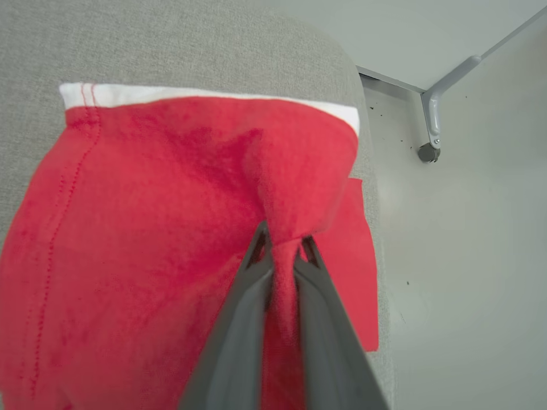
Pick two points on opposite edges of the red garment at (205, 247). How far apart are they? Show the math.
Physical span ~ 24.4 cm
Opposite edges: (4, 247), (372, 247)
Apparent span = 372 - 4 = 368 px
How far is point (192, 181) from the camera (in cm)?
16.4
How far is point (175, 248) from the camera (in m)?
0.154
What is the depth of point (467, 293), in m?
0.768
